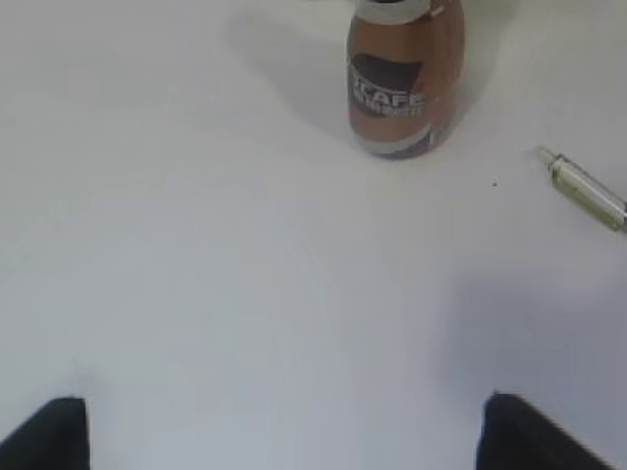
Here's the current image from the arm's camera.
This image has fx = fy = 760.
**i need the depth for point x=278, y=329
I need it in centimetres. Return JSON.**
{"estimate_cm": 40.3}

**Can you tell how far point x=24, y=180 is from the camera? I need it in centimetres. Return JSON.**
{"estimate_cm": 45.2}

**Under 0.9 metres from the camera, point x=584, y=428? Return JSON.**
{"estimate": true}

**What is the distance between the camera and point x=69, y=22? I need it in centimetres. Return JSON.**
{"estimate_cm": 50.0}

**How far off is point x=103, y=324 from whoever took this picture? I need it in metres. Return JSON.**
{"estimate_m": 0.410}

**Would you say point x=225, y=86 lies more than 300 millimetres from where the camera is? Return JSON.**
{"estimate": true}

